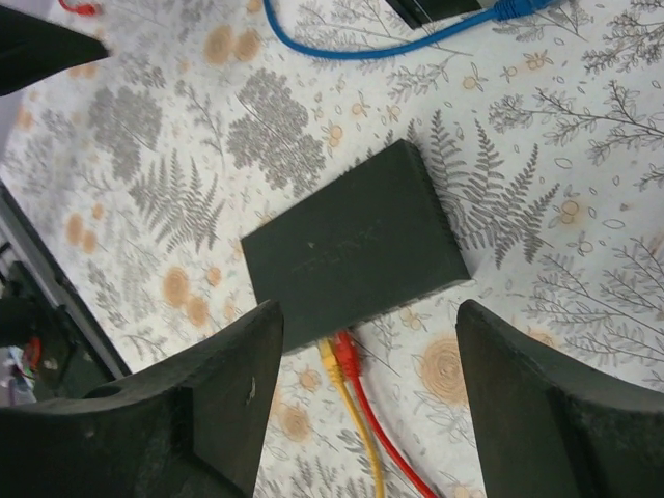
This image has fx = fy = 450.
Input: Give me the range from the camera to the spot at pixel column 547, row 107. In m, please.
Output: 0.259
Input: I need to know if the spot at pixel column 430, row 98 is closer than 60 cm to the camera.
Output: yes
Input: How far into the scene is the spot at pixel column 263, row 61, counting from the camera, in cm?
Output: 40.6
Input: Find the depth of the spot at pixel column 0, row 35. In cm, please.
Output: 27.5
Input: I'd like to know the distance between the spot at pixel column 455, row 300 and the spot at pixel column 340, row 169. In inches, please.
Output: 5.3
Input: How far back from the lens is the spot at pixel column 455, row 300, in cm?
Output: 28.5
